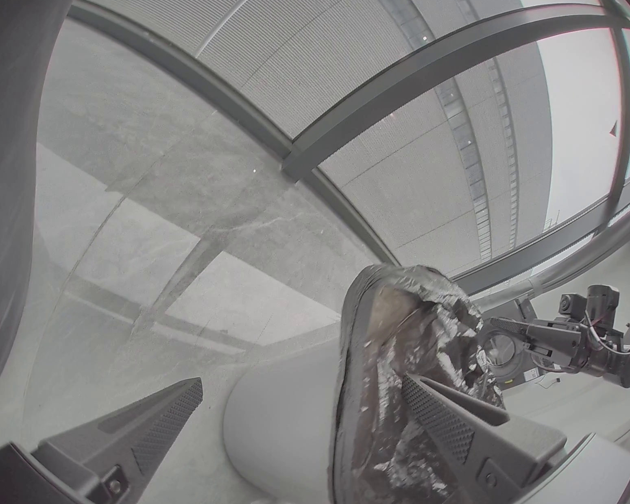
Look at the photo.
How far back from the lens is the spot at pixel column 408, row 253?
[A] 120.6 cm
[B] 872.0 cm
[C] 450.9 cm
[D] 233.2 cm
[A] 120.6 cm
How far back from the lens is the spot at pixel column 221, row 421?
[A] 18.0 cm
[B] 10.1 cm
[A] 18.0 cm
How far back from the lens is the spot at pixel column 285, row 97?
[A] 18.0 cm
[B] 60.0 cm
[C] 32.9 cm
[B] 60.0 cm
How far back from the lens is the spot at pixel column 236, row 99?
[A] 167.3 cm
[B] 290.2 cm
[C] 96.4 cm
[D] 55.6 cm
[D] 55.6 cm
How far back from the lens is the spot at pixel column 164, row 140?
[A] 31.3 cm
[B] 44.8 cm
[A] 31.3 cm
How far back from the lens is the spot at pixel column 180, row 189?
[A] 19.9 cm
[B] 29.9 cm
[B] 29.9 cm
